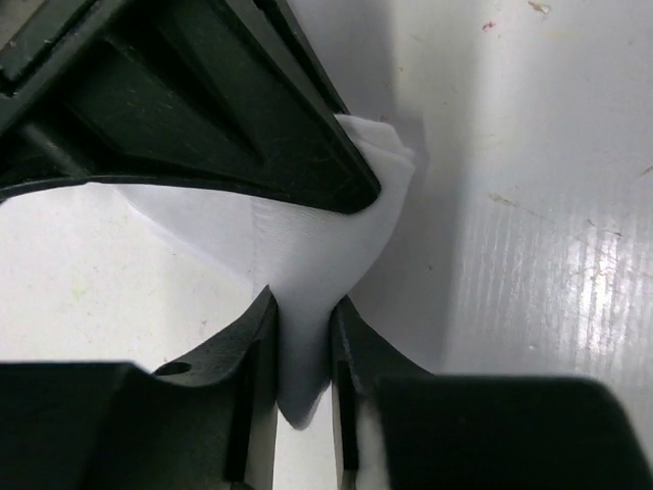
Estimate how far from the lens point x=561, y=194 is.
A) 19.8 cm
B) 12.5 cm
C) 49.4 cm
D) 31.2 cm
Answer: B
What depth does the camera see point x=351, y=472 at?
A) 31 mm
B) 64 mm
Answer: B
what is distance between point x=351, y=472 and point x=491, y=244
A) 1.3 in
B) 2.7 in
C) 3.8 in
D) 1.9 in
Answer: C
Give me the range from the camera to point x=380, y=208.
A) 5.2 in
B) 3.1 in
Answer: A
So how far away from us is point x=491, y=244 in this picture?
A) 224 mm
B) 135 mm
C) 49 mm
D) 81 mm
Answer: B
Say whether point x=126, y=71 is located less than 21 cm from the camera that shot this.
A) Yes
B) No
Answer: A
